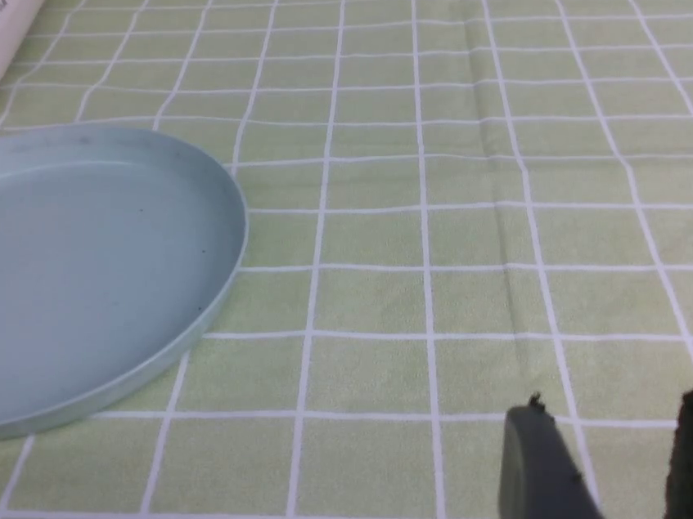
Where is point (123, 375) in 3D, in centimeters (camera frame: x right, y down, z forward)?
(-7.8, 4.1, 25.8)

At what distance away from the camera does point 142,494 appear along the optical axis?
0.242 metres

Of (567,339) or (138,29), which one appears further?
(138,29)

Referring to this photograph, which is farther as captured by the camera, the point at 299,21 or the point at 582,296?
the point at 299,21

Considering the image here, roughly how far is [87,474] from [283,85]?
26.7 centimetres

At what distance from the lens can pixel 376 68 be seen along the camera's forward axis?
1.481ft

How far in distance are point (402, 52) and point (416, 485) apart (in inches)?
11.87

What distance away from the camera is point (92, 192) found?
0.367m

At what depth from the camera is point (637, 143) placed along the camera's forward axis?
14.78 inches

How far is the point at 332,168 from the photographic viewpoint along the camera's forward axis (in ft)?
1.228

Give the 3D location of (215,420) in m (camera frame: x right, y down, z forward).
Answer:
(-0.047, 0.058, 0.263)

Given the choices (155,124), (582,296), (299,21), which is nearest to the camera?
(582,296)

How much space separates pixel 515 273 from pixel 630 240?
0.053 m

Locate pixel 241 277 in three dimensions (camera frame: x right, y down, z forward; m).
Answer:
(-0.045, 0.008, 0.318)

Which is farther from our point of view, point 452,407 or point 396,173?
point 396,173

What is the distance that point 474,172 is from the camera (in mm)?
365

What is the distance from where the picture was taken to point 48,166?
0.380 meters

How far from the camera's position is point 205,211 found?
351 millimetres

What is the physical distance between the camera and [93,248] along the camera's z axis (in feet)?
1.102

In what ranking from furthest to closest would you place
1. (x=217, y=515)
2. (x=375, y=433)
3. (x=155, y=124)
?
(x=155, y=124) > (x=375, y=433) > (x=217, y=515)

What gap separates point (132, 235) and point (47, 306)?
52 mm

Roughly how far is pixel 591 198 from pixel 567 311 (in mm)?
75

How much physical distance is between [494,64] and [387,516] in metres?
0.299
